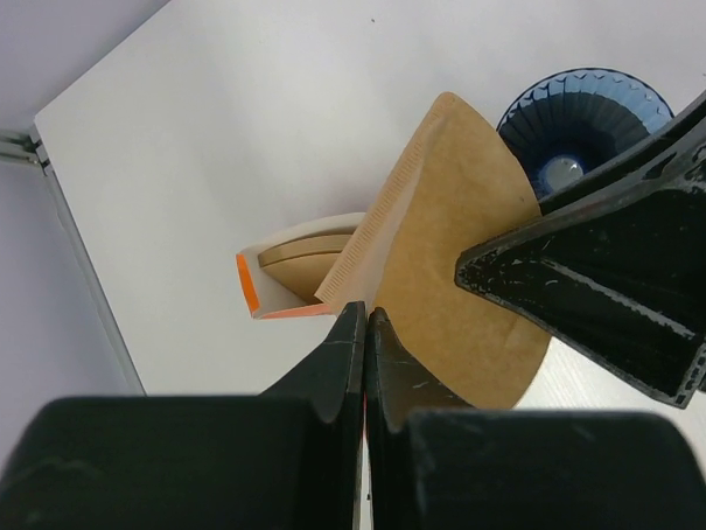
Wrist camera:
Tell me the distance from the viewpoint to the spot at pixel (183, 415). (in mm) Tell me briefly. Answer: Relative to the camera, the spot at pixel (183, 415) sits at a depth of 34mm.
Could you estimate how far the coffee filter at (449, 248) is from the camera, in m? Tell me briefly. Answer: The range from the camera to the coffee filter at (449, 248) is 0.164m.
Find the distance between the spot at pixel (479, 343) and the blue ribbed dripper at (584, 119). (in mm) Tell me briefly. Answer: Between the spot at pixel (479, 343) and the blue ribbed dripper at (584, 119), the distance is 187mm.
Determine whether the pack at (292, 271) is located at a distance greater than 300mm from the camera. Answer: yep
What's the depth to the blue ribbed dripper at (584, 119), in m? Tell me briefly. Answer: The blue ribbed dripper at (584, 119) is at a depth of 0.276m.
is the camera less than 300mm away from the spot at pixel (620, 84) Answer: yep
